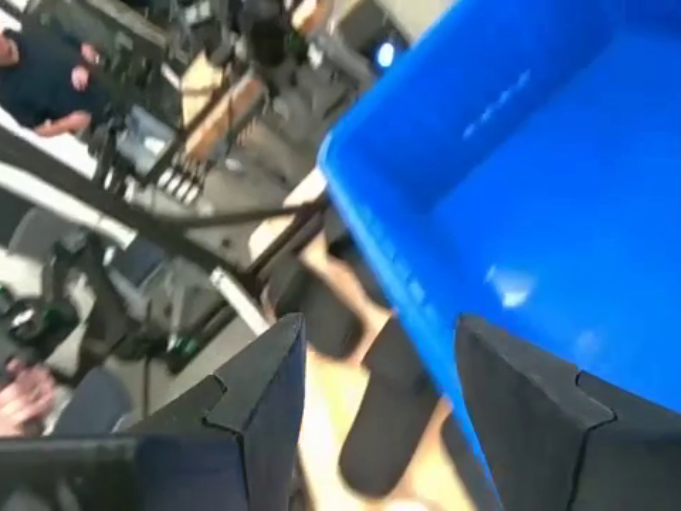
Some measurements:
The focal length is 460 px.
<question>Roughly how far is pixel x=4, y=198 from pixel x=341, y=222 in the actual scene? Use metres. Return JSON.</question>
<answer>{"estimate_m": 3.573}</answer>
<question>Distance from pixel x=627, y=366 to pixel x=592, y=273? Use metres. Return JSON.</question>
<answer>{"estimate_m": 0.106}</answer>
<question>Report the depth value at pixel x=4, y=198. Use metres. Return JSON.</question>
<answer>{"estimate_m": 3.345}</answer>
<question>How far from pixel x=396, y=419 is pixel x=3, y=149? Use metres. Return JSON.</question>
<answer>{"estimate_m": 0.644}</answer>
<question>Can you see whether pixel x=519, y=324 or pixel x=341, y=222 is farther from the camera? Return JSON.</question>
<answer>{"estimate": "pixel x=341, y=222"}</answer>
<question>What's the depth to pixel x=627, y=366? Use metres. Return JSON.</question>
<answer>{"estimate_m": 0.418}</answer>
<question>Distance of pixel x=3, y=149 from the lens? Use metres. Return JSON.</question>
<answer>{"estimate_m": 0.648}</answer>
<question>Is the separation between pixel x=396, y=419 and the camera under 1 m? Return JSON.</question>
<answer>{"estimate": true}</answer>
